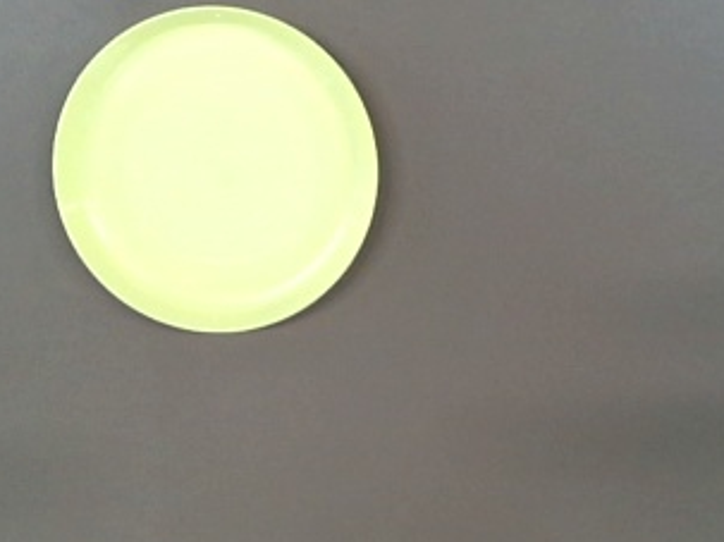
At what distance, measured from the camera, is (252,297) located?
1.777ft

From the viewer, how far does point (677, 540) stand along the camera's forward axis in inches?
22.57

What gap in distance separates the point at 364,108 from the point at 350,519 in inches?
9.88

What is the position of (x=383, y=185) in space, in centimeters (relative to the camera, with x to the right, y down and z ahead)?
(1.2, -5.0, 53.6)

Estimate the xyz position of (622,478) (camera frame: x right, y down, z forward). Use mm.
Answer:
(158, 127, 566)

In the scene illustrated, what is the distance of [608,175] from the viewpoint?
0.53 metres

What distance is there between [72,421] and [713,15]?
44.3 centimetres

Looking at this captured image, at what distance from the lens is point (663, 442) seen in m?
0.56

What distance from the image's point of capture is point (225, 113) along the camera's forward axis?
0.52 m

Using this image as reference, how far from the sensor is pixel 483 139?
0.53 meters

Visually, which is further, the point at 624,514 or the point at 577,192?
the point at 624,514

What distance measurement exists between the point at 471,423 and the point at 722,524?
0.17 metres

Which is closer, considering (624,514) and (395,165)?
(395,165)

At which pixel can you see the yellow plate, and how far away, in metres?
(213, 173), 0.531 metres

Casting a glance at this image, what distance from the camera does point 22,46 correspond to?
1.717 ft

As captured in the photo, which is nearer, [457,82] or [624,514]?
[457,82]

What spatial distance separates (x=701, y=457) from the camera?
563mm

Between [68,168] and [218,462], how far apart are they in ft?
0.65
